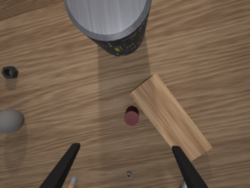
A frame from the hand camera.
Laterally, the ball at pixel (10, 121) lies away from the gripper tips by eighteen centimetres to the left.
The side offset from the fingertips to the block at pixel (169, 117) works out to six centimetres to the right.
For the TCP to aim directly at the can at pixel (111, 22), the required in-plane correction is one centimetre to the left and nine centimetres up.
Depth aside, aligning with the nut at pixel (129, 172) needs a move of zero centimetres to the right and fourteen centimetres down.
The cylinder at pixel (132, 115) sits ten centimetres from the gripper's fingertips.
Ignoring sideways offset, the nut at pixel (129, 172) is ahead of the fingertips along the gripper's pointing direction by eleven centimetres.
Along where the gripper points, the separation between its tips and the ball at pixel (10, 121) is eleven centimetres.
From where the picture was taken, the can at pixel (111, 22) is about eleven centimetres away.
